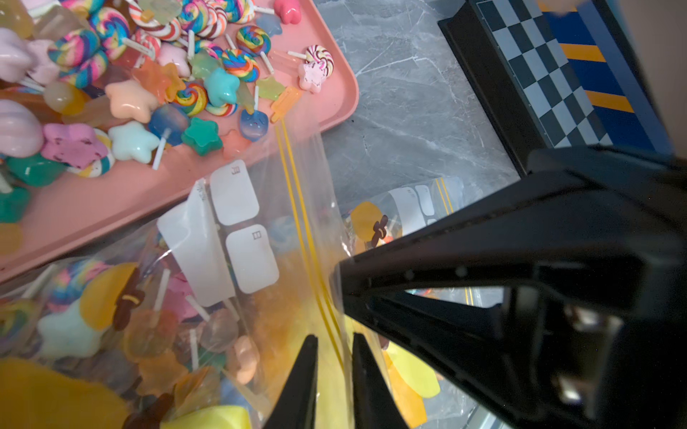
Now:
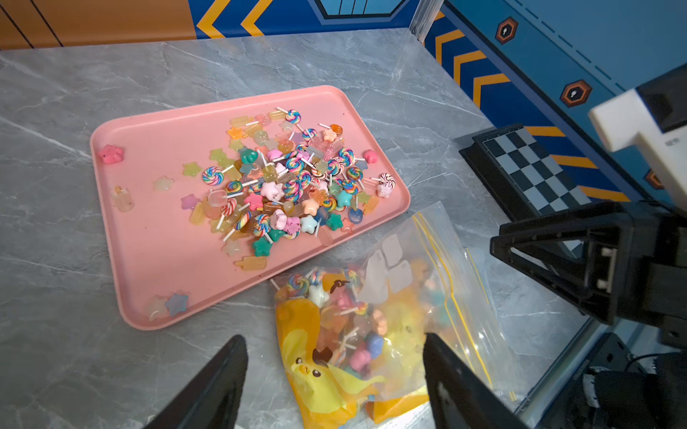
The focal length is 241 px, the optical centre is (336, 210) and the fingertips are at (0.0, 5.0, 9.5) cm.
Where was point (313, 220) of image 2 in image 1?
[145, 133]
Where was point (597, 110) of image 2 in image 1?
out of view
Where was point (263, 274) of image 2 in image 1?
[10, 265]
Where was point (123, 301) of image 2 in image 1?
out of view
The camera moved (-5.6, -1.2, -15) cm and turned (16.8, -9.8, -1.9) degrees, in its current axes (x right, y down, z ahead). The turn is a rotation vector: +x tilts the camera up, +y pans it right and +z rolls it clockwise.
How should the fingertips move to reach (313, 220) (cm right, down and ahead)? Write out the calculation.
Same point in image 1: (145, 133)
Lens distortion: small
With the camera's turn undone = (145, 133) rotated by (-16.8, 9.8, 1.9) degrees = (213, 206)
Parallax in x = 213 - 313 = -100 px
Pixels from centre = 213 - 336 = -123 px
Depth = (focal length * move right - pixels from centre * move ahead) / parallax = (241 * (-5.6) - (-123) * (-15)) / (-100) = (-1349.6 - 1845) / (-100) = -3194.6 / (-100) = 31.9 cm
Right of the camera = (x - centre x) * depth / focal length = (313 - 336) * 31.9 / 241 = -3.0 cm
Down from the camera = (y - centre y) * depth / focal length = (220 - 210) * 31.9 / 241 = 1.3 cm
From the fingertips = (right, down, depth) - fingertips = (-3.0, 1.3, 31.9) - (0.0, 5.0, 9.5) = (-3.0, -3.7, 22.4) cm
Between the fingers? no
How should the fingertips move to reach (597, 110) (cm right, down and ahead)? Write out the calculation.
Same point in image 1: out of view, so can't triangulate
Depth by eye: about 16.2 cm
Right of the camera: about 17.6 cm
Down from the camera: about -6.3 cm
From the fingertips = (right, down, depth) - fingertips = (17.6, -6.3, 16.2) - (0.0, 5.0, 9.5) = (17.6, -11.3, 6.7) cm
Between the fingers? no
